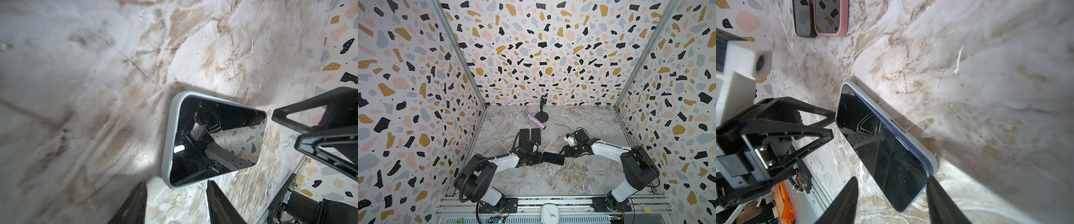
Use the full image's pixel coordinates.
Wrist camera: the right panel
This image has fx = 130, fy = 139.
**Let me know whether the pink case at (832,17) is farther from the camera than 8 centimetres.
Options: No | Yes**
Yes

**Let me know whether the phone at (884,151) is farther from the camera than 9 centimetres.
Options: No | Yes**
Yes

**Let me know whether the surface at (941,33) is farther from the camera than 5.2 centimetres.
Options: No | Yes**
Yes

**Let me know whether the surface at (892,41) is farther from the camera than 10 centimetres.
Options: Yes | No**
Yes

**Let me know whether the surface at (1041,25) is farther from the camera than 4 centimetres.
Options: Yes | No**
Yes

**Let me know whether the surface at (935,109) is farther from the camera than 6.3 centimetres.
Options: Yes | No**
Yes

